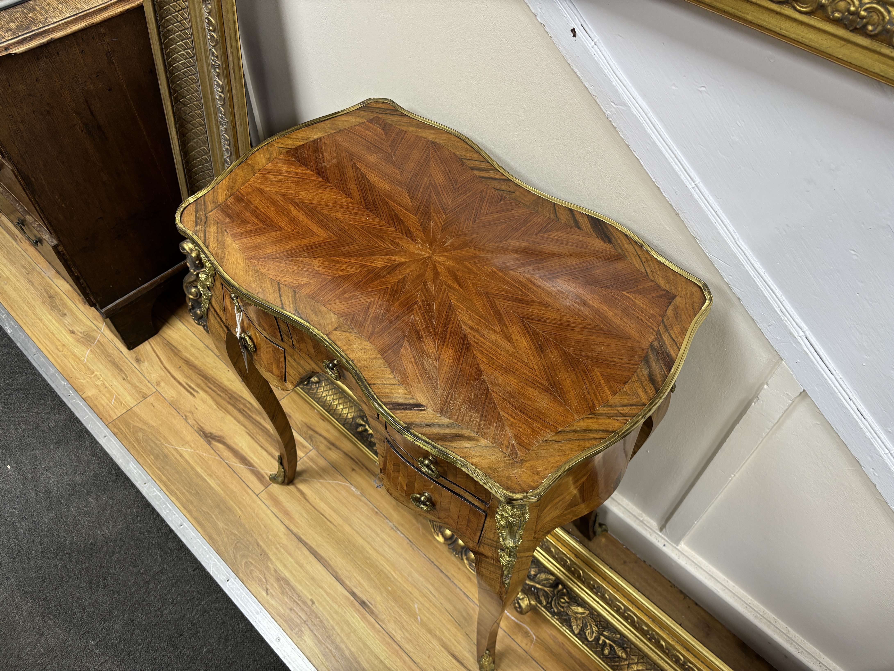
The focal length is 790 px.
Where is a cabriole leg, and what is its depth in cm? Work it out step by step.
Pixel: (259, 394)
Edge pixels: (213, 310), (293, 477)
Apparent span = sqrt((293 - 213)**2 + (477 - 310)**2) = 185 px
Real span ~ 31.7 cm
Distance = focal length * real span / apparent span = 790 * 31.7 / 185 = 135.4 cm
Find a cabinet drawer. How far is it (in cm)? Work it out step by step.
Pixel: (437, 494)
Edge pixels: (381, 458), (480, 533)
Apparent span = sqrt((480 - 381)**2 + (533 - 458)**2) = 124 px
Real span ~ 15.7 cm
Distance = focal length * real span / apparent span = 790 * 15.7 / 124 = 100.0 cm
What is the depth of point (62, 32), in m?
1.31
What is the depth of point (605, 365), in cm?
94.1
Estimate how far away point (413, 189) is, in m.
1.13
